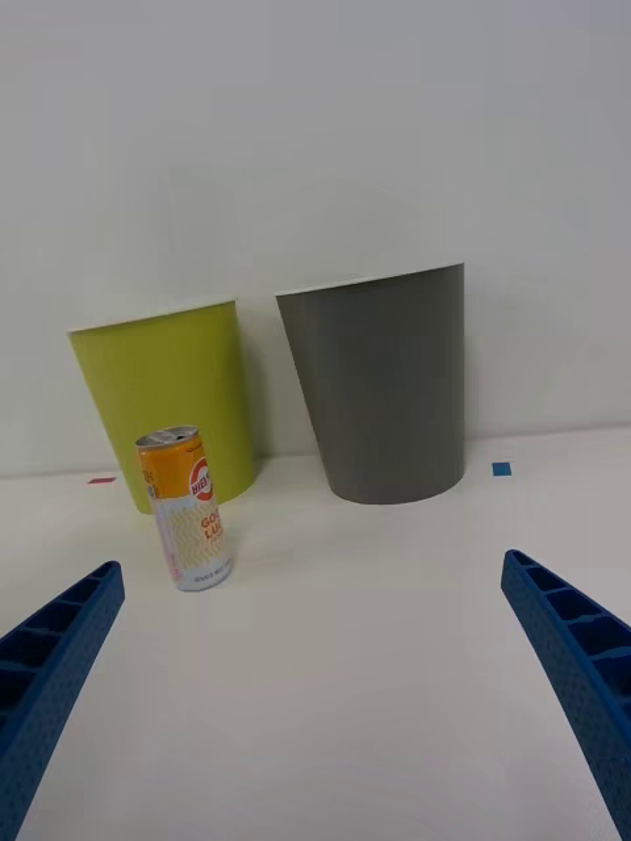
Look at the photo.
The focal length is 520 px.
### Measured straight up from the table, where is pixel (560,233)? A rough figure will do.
239 mm

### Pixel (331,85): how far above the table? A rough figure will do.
440 mm

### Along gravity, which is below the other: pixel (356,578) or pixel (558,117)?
Pixel (356,578)

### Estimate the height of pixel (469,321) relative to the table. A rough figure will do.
153 mm

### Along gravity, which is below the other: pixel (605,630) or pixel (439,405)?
Pixel (439,405)

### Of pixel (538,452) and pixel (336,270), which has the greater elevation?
Pixel (336,270)

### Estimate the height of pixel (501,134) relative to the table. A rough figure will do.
353 mm

